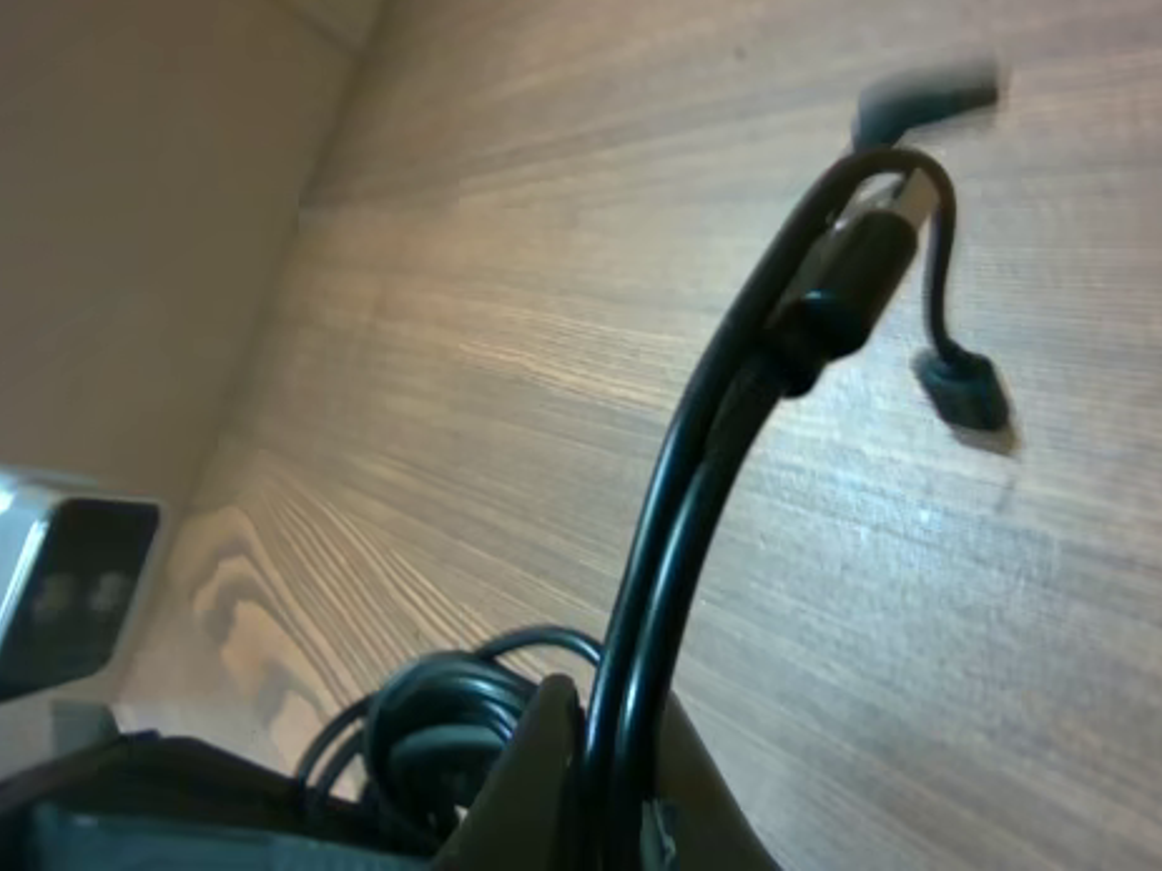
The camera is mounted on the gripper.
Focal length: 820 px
Input: Give me the width of the small black plug at (x=962, y=385), please. In inches, please. Just the number.
Output: 0.9
Input: Depth reading at the small black plug at (x=962, y=385)? In inches, please. Just the number.
Output: 10.1
